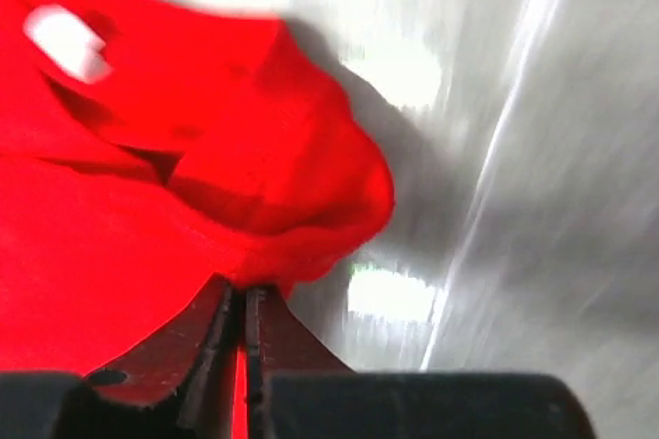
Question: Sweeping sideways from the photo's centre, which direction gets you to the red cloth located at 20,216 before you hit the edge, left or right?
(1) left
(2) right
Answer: (1)

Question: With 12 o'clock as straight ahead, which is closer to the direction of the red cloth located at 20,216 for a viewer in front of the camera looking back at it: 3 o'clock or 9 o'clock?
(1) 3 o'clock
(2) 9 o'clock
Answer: (1)

